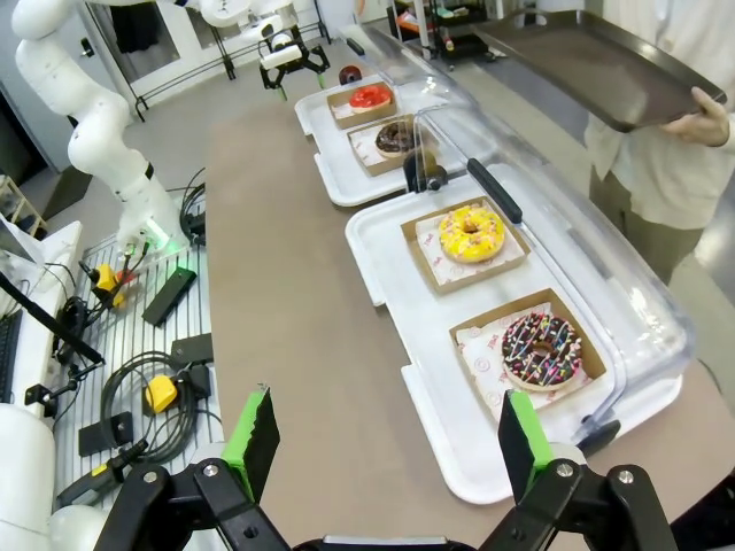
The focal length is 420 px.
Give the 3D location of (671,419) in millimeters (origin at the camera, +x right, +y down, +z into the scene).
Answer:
(356, 158, 380)

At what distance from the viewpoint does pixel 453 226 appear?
0.579m

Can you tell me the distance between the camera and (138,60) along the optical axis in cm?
360.5

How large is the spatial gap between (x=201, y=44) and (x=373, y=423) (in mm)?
4670

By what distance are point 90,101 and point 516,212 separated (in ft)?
2.757

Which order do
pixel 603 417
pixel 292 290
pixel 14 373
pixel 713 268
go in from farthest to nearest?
pixel 713 268, pixel 14 373, pixel 292 290, pixel 603 417

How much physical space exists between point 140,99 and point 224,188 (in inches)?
164.78

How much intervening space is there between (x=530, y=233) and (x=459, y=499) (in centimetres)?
28.0

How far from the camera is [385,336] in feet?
1.756

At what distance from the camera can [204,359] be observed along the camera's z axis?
73.9 centimetres

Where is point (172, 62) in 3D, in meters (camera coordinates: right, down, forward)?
(-2.151, -2.450, 3.777)

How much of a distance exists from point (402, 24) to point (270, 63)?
3348 millimetres

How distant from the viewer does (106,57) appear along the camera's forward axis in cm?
308.3

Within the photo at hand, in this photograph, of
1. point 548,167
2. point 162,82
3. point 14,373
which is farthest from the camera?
point 162,82

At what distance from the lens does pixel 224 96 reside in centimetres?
350.3

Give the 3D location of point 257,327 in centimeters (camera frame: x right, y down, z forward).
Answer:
(-16.0, 6.1, 58.7)

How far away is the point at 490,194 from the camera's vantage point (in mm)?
373

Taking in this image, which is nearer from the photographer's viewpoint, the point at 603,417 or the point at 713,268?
the point at 603,417

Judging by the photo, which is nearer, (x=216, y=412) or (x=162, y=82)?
(x=216, y=412)

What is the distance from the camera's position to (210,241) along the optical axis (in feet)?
2.381

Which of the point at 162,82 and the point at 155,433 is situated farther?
the point at 162,82

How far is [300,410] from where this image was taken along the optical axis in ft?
1.627

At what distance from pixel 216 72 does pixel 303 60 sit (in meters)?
4.115
